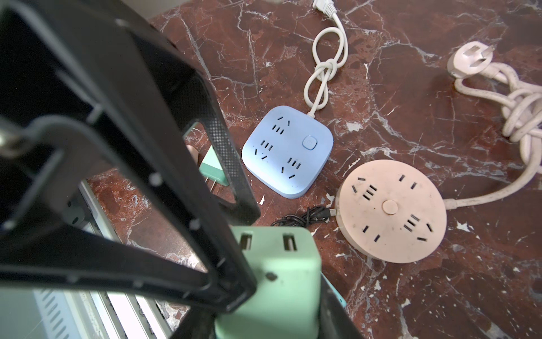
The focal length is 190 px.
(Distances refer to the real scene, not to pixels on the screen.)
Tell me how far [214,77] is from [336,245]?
1.033ft

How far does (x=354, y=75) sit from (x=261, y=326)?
12.57 inches

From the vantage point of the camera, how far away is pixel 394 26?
300mm

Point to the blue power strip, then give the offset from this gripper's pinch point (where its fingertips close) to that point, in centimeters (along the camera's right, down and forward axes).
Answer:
[287, 152], offset (3.0, -7.2, 14.3)

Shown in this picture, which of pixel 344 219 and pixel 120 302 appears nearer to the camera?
pixel 344 219

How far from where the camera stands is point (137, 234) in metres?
0.275

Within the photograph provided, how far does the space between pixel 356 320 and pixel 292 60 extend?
0.344 m

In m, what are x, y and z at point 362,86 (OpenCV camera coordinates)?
(0.145, -0.117, 0.280)

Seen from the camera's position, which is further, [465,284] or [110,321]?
[110,321]

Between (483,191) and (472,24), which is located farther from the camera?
(472,24)

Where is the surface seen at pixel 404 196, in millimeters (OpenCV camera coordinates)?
(147, 25, 200)

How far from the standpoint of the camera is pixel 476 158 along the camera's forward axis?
0.736 ft

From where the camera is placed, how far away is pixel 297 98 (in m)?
0.294

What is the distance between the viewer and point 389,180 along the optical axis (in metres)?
0.207

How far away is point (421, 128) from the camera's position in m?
0.246

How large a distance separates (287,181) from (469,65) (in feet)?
0.858

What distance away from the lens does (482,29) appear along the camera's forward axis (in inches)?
10.71

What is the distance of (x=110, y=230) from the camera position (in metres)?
0.285
